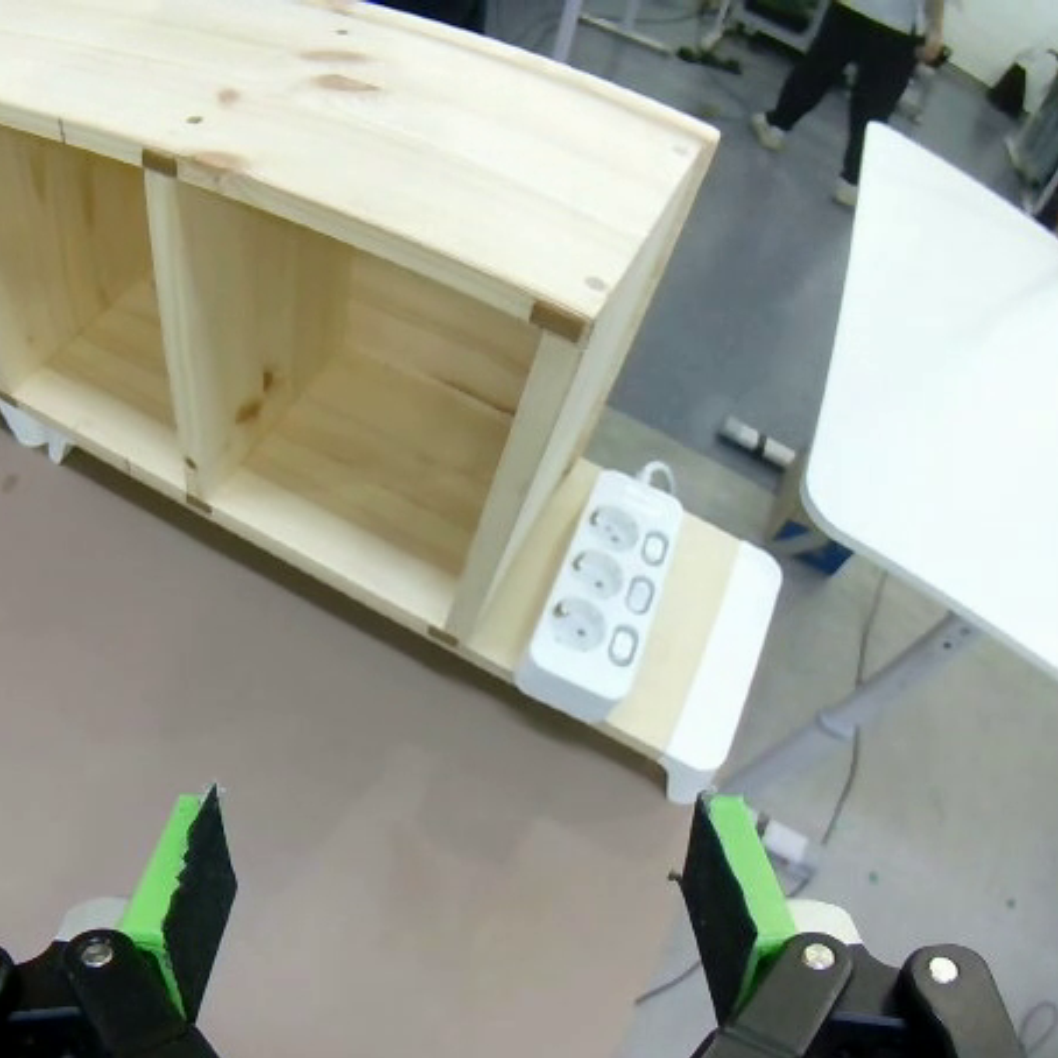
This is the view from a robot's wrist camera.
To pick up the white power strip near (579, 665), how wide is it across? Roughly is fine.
7 centimeters
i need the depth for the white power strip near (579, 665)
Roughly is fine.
51 centimeters
